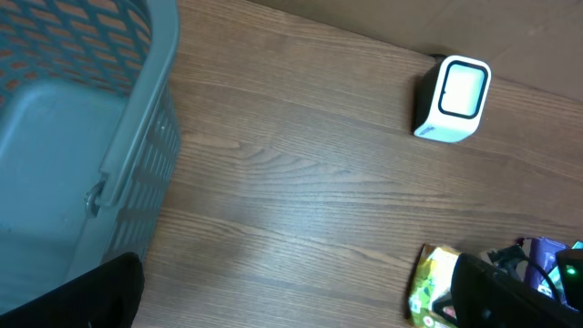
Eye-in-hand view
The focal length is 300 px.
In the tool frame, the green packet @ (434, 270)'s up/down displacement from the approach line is 27.0 centimetres down.
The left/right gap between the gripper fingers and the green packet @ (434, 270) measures 21.5 centimetres right.
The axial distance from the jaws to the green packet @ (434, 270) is 26.3 centimetres.
